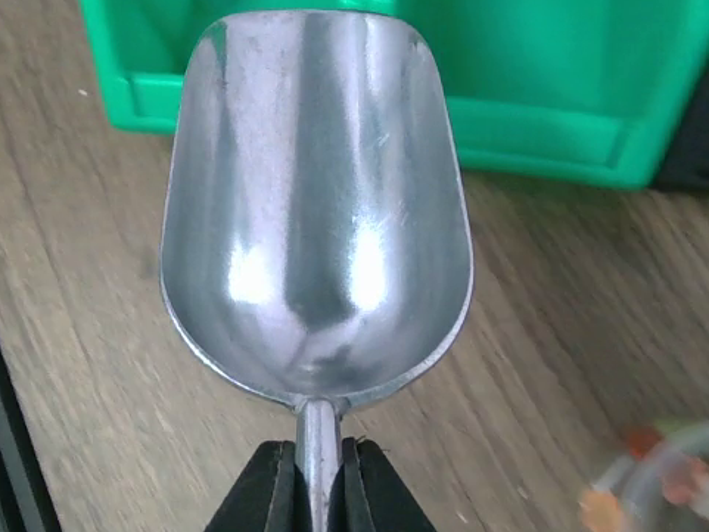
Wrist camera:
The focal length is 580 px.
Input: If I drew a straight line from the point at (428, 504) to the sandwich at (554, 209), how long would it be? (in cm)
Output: Sandwich not found.
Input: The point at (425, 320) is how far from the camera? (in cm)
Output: 10.4 centimetres.
